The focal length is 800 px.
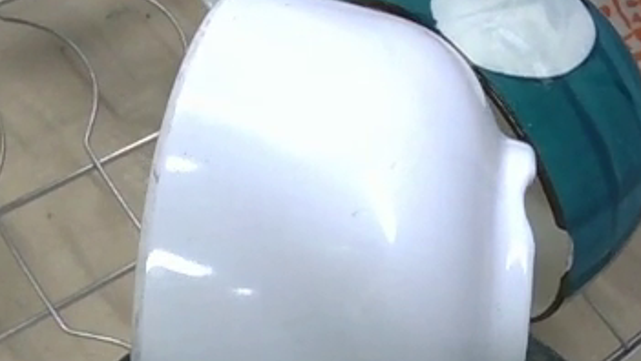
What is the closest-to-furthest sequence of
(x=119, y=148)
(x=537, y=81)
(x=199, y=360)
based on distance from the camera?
(x=199, y=360) → (x=537, y=81) → (x=119, y=148)

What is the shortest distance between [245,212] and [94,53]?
0.284m

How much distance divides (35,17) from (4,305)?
0.456 feet

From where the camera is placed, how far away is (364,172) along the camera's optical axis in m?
0.105

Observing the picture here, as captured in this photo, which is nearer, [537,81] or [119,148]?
[537,81]

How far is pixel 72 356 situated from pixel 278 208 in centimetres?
22.1

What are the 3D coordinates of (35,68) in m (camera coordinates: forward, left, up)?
(0.357, 0.124, 0.048)

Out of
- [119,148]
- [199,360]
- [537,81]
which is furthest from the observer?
[119,148]

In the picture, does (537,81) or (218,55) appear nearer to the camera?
(218,55)

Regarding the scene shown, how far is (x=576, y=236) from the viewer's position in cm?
21.3

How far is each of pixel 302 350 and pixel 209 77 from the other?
39 mm

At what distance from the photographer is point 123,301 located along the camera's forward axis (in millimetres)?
307

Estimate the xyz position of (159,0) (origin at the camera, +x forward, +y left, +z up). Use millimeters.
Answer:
(382, 75, 83)

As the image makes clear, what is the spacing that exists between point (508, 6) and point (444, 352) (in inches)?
5.16

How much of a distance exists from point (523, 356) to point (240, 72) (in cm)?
5.8

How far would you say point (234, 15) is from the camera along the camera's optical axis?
0.385ft

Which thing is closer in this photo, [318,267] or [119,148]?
[318,267]

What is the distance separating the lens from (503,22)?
0.208 meters

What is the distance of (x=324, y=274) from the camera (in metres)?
0.100

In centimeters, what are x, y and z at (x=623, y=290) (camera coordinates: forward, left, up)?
(33.2, -13.0, -4.7)

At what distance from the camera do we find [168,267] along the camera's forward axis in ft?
0.328

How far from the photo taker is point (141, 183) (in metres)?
0.335

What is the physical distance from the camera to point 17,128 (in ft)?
1.118
